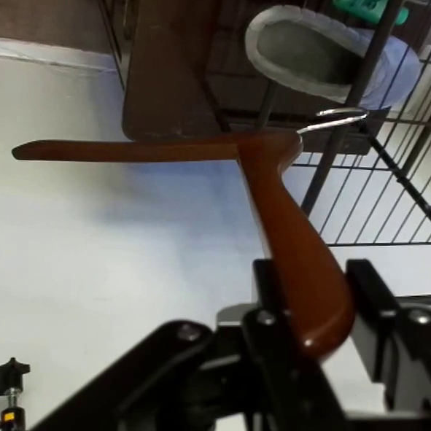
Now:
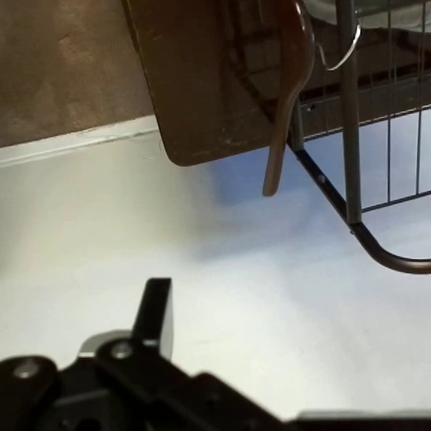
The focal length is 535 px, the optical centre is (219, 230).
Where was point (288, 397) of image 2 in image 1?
hidden
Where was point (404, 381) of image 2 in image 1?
hidden
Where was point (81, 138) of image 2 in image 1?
out of view
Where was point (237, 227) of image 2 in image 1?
[143, 196]
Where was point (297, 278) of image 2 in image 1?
[190, 260]
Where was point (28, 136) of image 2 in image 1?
out of view
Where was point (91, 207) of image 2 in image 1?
out of view
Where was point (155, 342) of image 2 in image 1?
on the gripper
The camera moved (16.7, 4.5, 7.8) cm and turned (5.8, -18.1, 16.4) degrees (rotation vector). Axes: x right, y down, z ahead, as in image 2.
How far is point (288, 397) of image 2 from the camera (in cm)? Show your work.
Same point in image 1: hidden, so can't triangulate
Depth ≈ 74.4 cm
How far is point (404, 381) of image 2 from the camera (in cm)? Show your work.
Same point in image 1: hidden, so can't triangulate
Depth ≈ 73.6 cm
